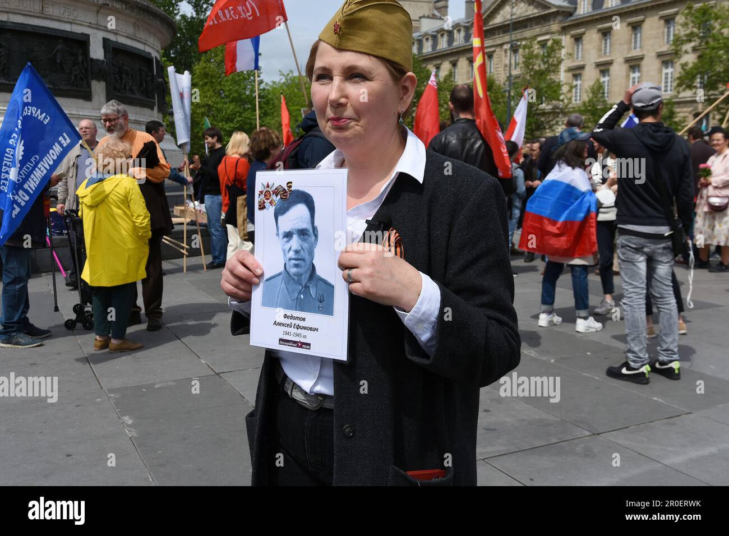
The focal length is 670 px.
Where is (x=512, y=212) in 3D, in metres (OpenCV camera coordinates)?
(2.65, -0.99, 12.09)

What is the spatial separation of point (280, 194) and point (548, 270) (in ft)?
20.9

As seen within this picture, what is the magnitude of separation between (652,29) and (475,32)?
57569mm

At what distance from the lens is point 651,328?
7.11m

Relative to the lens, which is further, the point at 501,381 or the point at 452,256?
the point at 501,381

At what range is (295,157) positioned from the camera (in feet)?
15.1

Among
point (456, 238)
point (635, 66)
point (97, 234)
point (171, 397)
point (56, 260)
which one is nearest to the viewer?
point (456, 238)

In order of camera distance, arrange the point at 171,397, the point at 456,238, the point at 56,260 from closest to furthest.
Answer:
the point at 456,238 < the point at 171,397 < the point at 56,260

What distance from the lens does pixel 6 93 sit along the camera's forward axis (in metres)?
12.2

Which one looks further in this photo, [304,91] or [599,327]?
[599,327]

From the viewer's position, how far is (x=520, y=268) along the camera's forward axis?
1164 cm

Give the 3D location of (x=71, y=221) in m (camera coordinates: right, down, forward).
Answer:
(-3.16, -0.50, 7.25)

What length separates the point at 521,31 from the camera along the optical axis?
69.6 meters

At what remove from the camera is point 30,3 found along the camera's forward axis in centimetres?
1226

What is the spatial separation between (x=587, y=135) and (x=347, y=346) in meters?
7.07

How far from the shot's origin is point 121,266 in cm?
632

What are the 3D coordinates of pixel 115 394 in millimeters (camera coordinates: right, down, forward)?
(-1942, 985, 5246)

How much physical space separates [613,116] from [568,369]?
225 cm

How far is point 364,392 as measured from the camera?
157 centimetres

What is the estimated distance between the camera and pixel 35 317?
7793mm

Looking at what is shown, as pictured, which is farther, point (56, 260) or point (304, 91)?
point (56, 260)

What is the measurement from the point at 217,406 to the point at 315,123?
2.20 metres

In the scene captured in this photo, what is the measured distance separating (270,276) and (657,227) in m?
4.77
